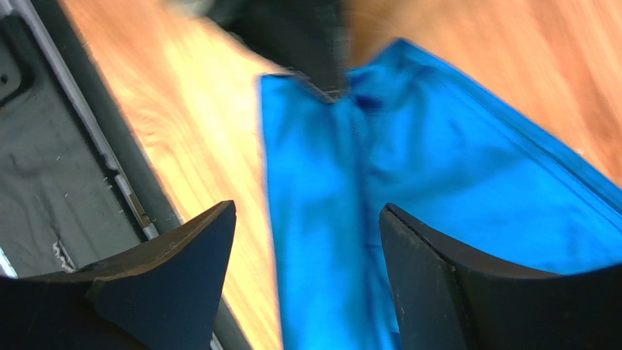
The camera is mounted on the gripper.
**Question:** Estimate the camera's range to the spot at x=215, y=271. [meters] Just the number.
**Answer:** 0.121

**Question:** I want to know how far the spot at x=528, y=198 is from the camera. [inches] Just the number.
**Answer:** 7.4

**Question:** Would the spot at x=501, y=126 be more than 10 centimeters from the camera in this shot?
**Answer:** yes

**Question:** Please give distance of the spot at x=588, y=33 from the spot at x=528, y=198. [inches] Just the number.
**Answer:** 3.7

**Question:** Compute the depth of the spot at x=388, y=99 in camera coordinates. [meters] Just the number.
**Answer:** 0.191

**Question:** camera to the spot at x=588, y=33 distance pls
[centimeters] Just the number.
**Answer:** 17.0

